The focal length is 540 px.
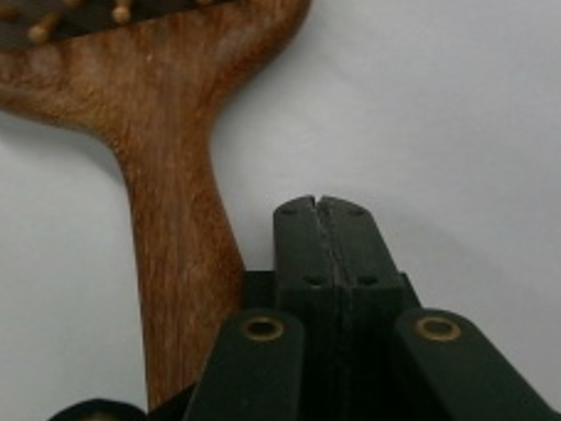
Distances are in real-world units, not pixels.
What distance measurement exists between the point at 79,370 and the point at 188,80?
0.206 feet

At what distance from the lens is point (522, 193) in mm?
121

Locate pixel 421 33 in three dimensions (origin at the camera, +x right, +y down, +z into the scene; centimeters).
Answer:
(3.5, -4.4, 13.2)

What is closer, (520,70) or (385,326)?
(385,326)

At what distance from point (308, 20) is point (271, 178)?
42 mm

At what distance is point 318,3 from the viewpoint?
13.3 cm

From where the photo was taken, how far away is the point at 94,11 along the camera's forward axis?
0.10 metres

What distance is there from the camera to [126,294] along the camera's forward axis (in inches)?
4.47

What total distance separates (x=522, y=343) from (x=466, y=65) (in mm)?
66

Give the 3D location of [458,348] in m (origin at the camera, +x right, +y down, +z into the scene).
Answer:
(0.022, 0.017, 0.065)

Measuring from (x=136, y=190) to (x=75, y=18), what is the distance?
3.5 centimetres

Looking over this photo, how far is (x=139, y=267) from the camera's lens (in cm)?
9.0

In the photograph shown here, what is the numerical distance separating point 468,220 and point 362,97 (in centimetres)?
3.7

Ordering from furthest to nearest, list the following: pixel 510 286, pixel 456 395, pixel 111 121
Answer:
pixel 510 286
pixel 111 121
pixel 456 395

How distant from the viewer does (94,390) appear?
0.354ft

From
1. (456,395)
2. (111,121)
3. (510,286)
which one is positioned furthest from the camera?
(510,286)

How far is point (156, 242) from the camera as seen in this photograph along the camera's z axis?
0.09m

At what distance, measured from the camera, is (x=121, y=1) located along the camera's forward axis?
3.82 inches

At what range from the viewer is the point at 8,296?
112 millimetres

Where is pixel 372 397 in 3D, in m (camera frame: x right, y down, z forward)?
(0.013, 0.027, 0.077)

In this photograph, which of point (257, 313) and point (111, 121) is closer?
point (257, 313)

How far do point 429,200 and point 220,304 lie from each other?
56 millimetres
